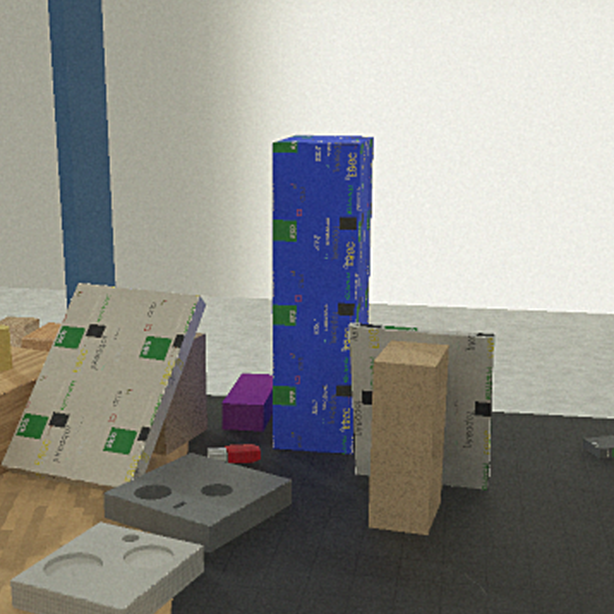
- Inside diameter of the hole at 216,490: 0.9 inches
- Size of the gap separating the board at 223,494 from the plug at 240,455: 1.0 inches
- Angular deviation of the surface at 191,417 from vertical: 0 deg
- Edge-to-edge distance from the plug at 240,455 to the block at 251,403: 2.5 inches
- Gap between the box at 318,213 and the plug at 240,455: 0.9 inches
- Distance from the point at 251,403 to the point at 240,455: 3.3 inches
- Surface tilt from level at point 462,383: 74 deg
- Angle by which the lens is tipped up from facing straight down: 77 deg
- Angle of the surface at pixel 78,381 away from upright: 43 deg
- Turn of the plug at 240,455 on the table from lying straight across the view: 12 deg
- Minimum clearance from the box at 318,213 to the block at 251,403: 0.6 inches
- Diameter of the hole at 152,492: 1.1 inches
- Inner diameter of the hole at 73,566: 1.4 inches
